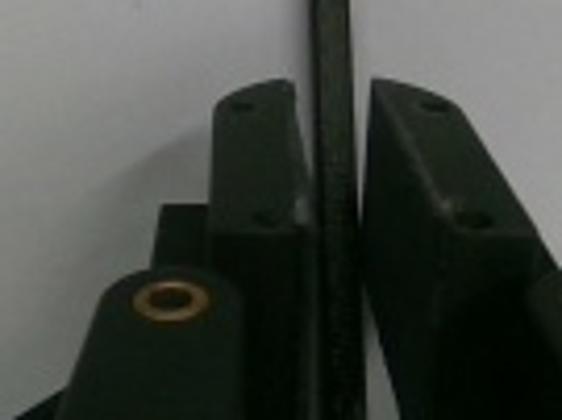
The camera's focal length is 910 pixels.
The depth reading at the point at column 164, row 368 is six centimetres.
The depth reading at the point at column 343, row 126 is ten centimetres.
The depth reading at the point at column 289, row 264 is seven centimetres.
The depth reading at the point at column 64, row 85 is twelve centimetres.
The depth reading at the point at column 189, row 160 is twelve centimetres.
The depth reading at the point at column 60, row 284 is eleven centimetres.
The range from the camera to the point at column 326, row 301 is nine centimetres.
